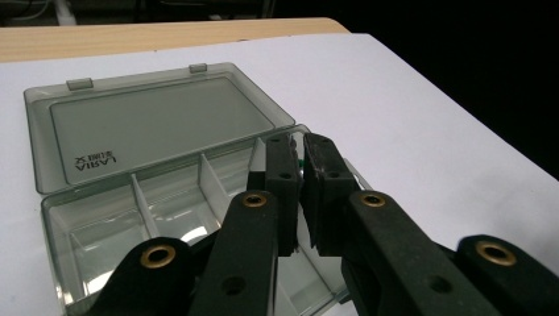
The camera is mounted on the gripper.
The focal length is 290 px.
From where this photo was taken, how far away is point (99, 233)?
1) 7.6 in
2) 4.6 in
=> 1
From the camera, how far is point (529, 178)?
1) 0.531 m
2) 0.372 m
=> 2
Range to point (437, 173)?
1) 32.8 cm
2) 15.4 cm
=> 1
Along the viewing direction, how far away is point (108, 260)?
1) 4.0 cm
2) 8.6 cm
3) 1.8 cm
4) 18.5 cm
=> 4
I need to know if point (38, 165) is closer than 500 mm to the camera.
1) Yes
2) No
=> 1
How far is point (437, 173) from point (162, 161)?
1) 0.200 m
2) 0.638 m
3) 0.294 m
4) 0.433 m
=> 3
